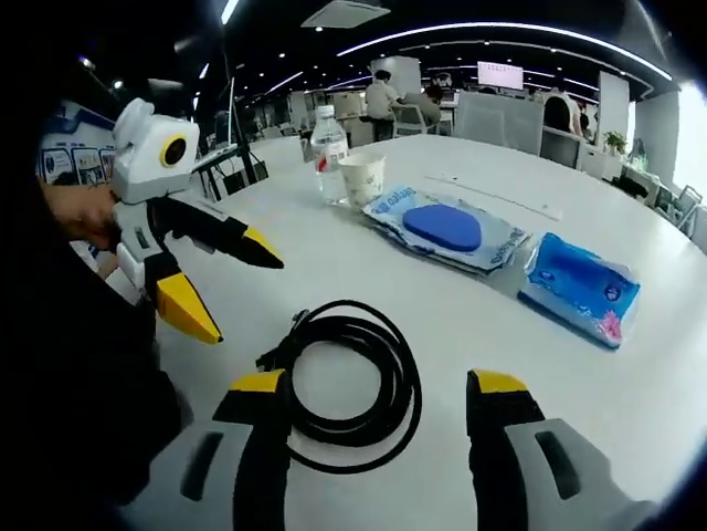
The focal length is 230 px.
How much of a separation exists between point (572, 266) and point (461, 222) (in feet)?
0.515

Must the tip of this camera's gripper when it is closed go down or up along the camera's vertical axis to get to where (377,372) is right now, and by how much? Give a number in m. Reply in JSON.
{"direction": "down", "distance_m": 0.024}

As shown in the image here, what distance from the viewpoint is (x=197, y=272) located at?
0.304 meters

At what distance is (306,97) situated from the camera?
4.097 meters

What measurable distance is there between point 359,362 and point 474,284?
0.141 meters

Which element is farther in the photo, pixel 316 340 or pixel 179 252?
pixel 179 252

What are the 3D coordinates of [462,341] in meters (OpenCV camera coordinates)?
(0.077, 0.060, 0.182)

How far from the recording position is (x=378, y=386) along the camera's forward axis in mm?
161

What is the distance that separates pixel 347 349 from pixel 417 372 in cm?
6.2

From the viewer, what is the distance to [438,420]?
0.442ft

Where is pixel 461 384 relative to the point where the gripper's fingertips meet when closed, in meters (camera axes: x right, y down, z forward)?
(0.056, 0.031, 0.026)

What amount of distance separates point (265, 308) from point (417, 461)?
0.679ft

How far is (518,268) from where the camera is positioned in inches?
9.42

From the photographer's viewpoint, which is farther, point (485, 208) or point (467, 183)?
point (467, 183)

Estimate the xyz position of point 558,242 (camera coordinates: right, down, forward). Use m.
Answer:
(0.196, -0.029, 0.188)

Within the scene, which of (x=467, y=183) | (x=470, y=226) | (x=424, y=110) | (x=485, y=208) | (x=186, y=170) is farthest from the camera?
(x=424, y=110)

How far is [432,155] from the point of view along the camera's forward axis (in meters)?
0.647

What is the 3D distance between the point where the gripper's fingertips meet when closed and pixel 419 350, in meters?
0.062

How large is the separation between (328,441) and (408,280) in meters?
0.173

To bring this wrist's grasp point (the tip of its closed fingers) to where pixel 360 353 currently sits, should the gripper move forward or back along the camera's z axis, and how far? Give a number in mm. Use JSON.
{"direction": "forward", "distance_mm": 58}

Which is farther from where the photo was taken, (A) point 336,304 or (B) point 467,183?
(B) point 467,183

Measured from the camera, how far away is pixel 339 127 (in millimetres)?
339

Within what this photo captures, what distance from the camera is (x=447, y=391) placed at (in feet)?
0.496

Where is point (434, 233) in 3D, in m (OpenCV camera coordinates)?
(0.077, -0.045, 0.280)

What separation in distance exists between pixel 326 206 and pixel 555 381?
42.3 centimetres

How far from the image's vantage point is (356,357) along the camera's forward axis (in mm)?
182

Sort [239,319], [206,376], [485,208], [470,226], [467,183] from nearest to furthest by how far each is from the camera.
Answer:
1. [206,376]
2. [239,319]
3. [470,226]
4. [485,208]
5. [467,183]
